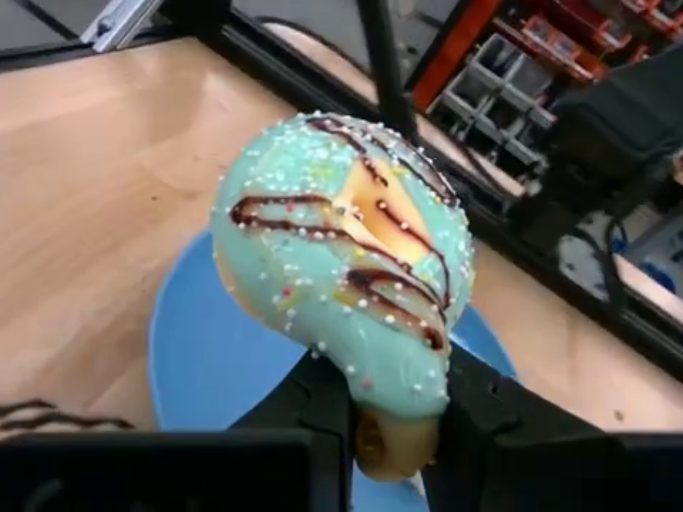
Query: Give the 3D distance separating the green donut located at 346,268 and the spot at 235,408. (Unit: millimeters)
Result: 130 mm.
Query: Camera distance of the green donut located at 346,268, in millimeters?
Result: 79 mm.
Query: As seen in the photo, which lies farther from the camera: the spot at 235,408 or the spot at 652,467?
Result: The spot at 235,408.
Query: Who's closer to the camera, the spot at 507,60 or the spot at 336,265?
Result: The spot at 336,265.
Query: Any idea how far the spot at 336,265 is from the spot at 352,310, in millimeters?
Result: 8 mm.
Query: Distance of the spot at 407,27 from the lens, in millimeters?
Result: 2117 mm.
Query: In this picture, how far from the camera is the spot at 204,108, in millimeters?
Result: 340 mm.
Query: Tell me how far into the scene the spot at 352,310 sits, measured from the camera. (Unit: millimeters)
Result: 76 mm.
